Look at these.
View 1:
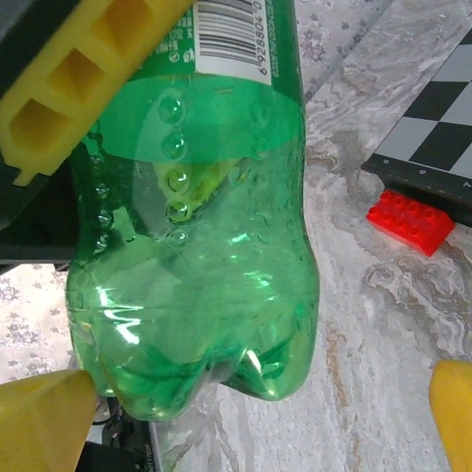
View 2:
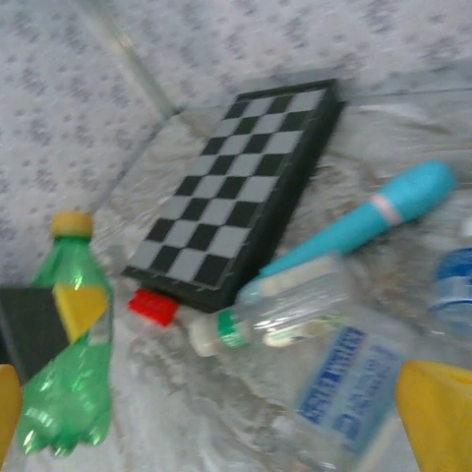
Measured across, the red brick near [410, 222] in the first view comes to 3.4 cm.
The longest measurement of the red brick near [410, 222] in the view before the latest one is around 6.3 cm.
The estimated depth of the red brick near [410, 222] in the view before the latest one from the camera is 29.6 cm.
